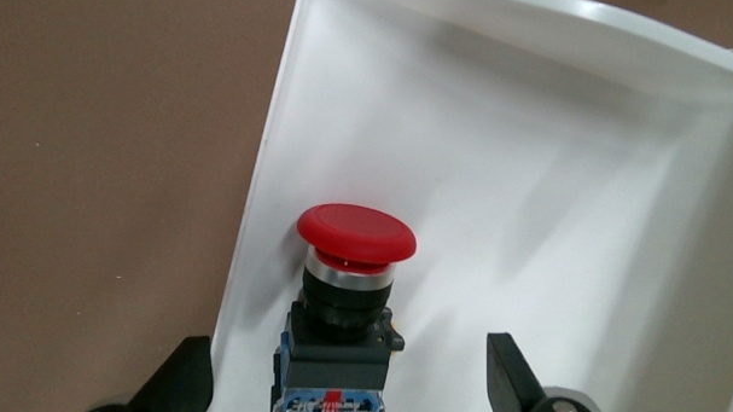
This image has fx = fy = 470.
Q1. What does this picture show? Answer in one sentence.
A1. A red mushroom-shaped push button with a black and silver body lies in a white tray on a brown surface, with two black gripper fingers at the bottom edge.

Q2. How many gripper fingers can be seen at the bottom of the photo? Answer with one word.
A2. Two

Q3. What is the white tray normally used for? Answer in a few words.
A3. Holding or carrying items

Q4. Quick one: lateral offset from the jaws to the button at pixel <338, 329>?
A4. 0.002 m to the left

